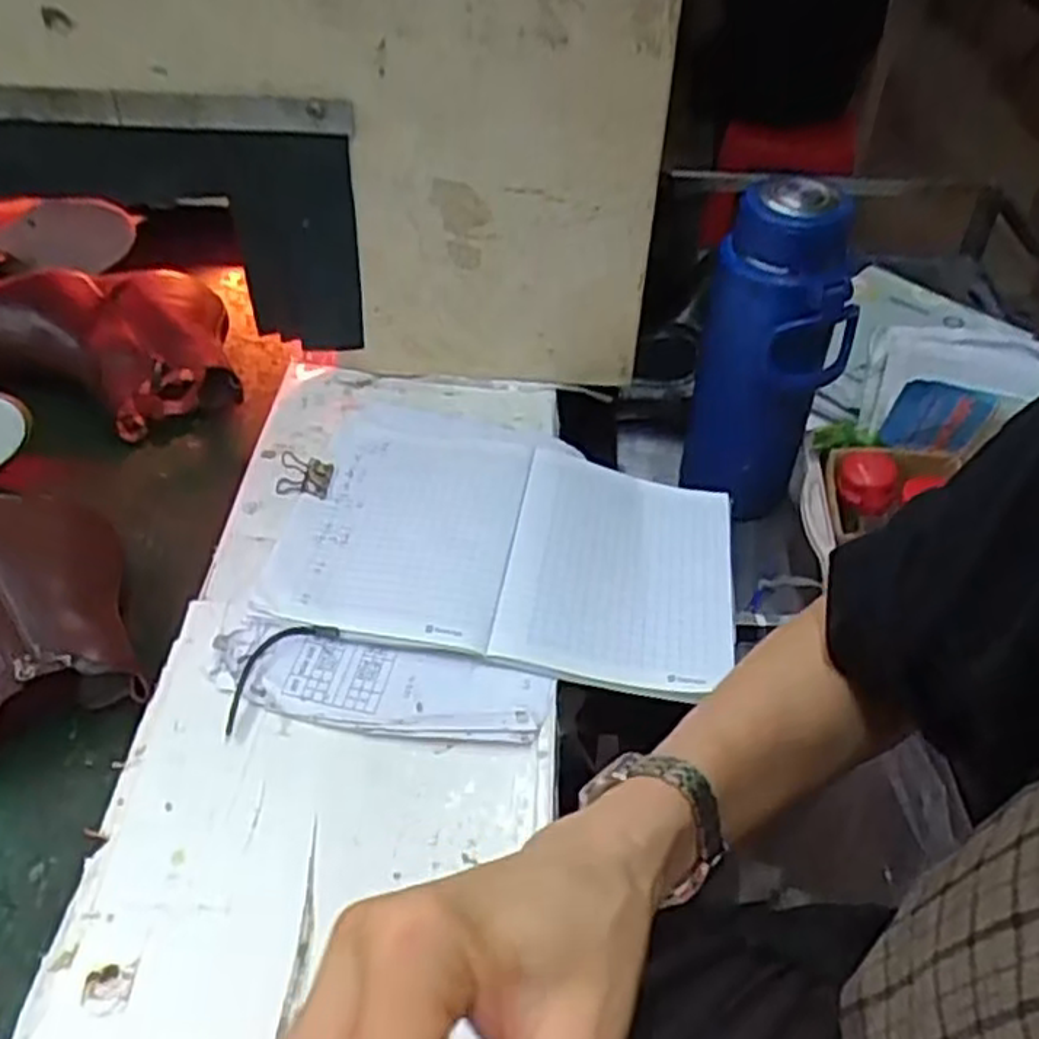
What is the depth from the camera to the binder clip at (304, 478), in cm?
68.2
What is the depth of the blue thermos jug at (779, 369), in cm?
75.8
